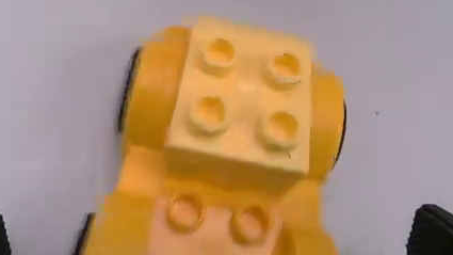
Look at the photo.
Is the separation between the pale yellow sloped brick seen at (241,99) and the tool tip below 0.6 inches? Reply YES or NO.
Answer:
NO
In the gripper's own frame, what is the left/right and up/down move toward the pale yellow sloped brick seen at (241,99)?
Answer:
right: 0.3 inches, up: 1.0 inches
